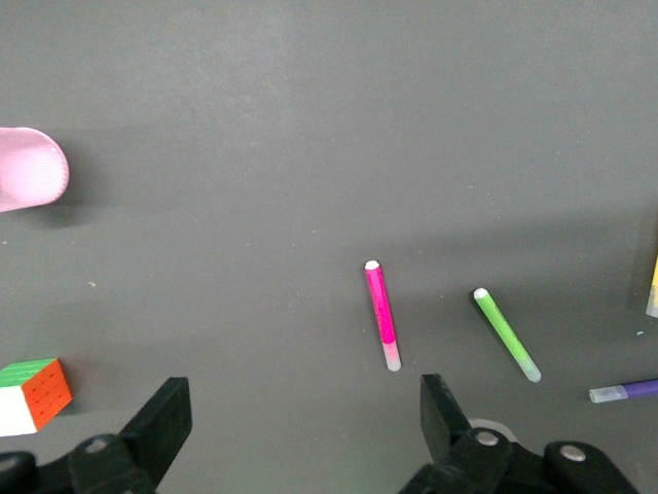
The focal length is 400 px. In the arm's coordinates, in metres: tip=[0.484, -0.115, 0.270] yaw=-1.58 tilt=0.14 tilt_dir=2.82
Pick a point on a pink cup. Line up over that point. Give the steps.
Pink cup: pixel (32, 168)
Where the gripper would land: (333, 252)
Gap right in the picture ≈ -0.283 m
Gap up in the picture ≈ 0.096 m
Picture right, in the arm's axes = (cos(yaw), sin(yaw)) = (cos(-1.58), sin(-1.58)) = (-0.009, -1.000)
Picture up, in the arm's axes = (-sin(yaw), cos(yaw)) = (1.000, -0.009)
Move = gap right * picture right + gap up * picture up = -0.283 * (-0.009, -1.000) + 0.096 * (1.000, -0.009) = (0.099, 0.282) m
Goal = tip + move = (0.484, -0.115) + (0.099, 0.282) = (0.583, 0.167) m
Length of the move = sqrt(0.099^2 + 0.282^2) = 0.299 m
Already lined up (within 0.02 m)? 0.299 >= 0.02, so no
